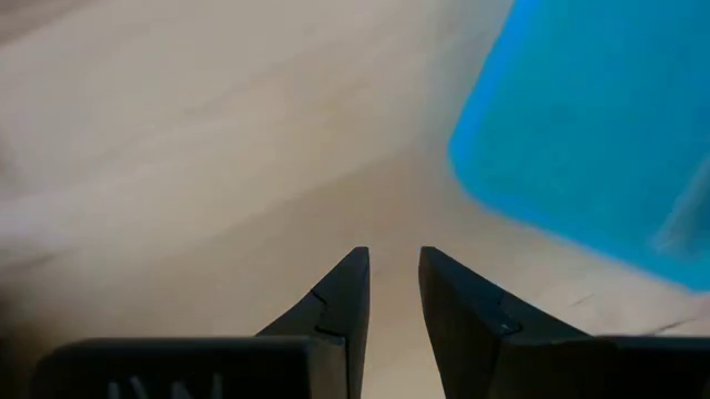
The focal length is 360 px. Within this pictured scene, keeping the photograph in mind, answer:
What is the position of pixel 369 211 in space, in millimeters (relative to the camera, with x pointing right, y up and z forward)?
(5, -3, 157)

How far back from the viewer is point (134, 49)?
0.132 metres

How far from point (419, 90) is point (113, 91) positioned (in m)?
0.118

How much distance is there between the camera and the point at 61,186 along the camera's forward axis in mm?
141

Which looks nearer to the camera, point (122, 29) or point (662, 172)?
point (122, 29)

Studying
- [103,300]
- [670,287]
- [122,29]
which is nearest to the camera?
[122,29]

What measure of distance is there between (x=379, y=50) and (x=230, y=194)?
84 mm

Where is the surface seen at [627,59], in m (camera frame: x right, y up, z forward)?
(0.114, 0.061, 0.150)

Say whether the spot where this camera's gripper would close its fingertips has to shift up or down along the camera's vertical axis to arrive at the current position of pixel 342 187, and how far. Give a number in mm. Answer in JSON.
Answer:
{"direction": "up", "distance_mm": 26}

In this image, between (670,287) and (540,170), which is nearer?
(540,170)

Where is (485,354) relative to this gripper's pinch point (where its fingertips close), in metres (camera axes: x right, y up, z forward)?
(0.010, -0.005, -0.053)

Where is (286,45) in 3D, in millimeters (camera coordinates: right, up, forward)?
(-27, 61, 137)

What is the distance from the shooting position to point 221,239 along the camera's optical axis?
0.501ft

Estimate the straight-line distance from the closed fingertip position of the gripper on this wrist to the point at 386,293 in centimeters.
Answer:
6.2

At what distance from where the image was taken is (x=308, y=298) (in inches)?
2.85

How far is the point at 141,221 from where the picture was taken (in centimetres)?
14.7

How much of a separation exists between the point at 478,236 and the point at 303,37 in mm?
114

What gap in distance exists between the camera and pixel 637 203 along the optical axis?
0.169 metres

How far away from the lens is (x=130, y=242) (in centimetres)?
14.9

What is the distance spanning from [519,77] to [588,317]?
12.8cm

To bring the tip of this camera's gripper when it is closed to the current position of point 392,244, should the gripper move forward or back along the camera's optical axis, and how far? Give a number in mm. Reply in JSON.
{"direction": "forward", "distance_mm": 52}

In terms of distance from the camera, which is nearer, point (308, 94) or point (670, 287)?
point (308, 94)

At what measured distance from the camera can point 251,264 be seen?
15.7 cm

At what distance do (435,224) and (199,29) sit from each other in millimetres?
123

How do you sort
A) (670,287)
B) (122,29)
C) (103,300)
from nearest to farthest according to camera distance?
(122,29)
(103,300)
(670,287)

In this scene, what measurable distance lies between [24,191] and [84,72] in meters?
0.053

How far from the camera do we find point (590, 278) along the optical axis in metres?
0.178
